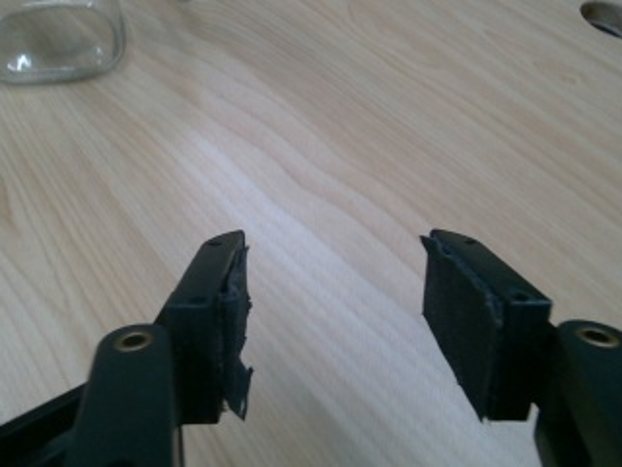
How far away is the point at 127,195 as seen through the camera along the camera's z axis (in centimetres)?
18.2

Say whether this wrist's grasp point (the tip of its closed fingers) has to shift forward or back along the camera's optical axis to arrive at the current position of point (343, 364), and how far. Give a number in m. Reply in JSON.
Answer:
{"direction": "forward", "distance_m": 0.042}

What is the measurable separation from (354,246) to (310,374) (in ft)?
0.191

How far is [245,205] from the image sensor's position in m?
0.187

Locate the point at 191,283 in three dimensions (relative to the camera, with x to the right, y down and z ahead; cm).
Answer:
(-2.2, 0.9, 7.7)

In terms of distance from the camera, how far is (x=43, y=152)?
190mm

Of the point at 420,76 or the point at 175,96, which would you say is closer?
the point at 175,96

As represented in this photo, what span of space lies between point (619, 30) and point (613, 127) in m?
0.110

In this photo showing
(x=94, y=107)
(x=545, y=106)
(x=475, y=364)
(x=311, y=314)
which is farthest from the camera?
(x=545, y=106)

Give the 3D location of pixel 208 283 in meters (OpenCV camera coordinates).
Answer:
(-0.019, 0.009, 0.076)

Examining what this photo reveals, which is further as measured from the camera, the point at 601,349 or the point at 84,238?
the point at 84,238

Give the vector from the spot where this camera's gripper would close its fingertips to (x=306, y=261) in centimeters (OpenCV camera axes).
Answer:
(-0.8, 0.3, 6.3)

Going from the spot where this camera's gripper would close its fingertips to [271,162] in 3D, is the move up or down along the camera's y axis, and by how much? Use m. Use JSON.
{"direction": "up", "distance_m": 0.042}

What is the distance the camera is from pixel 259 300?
164mm

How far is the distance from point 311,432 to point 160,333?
9.2 cm

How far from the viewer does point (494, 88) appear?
0.253 metres

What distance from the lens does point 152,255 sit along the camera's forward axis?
0.169 meters

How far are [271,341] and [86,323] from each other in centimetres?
6.8

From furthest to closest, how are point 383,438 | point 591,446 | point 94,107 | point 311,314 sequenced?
point 94,107 → point 311,314 → point 383,438 → point 591,446

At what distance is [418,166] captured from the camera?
21.2cm

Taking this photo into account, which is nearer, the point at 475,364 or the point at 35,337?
the point at 475,364

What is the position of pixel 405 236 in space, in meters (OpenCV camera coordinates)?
(0.042, 0.001, 0.189)

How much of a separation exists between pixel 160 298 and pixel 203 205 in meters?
0.046

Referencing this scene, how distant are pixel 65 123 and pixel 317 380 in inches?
6.64

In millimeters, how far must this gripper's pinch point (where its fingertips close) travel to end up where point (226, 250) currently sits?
33

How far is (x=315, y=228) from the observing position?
185mm

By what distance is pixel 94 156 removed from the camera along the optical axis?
19.2 cm
